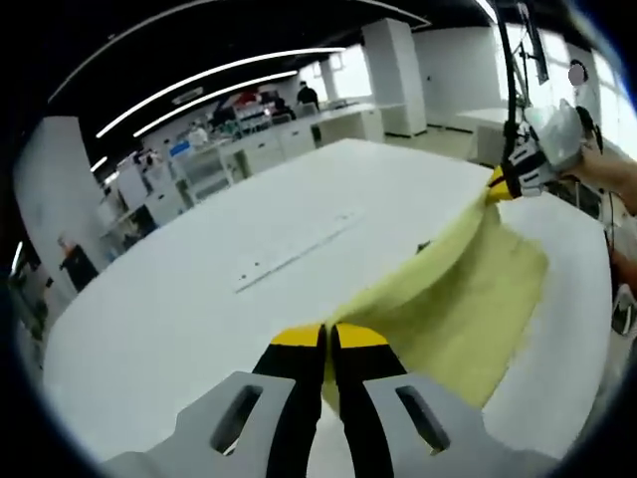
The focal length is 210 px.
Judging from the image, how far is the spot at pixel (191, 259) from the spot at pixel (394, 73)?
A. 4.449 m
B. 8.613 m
A
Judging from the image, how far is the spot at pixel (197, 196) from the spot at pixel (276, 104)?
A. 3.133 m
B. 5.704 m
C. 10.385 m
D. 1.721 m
A
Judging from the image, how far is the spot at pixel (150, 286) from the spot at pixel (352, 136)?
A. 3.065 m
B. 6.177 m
A
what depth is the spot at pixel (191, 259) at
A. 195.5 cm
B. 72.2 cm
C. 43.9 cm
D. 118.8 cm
C
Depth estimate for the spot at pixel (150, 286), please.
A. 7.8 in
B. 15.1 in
B
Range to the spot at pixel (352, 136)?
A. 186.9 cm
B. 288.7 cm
B
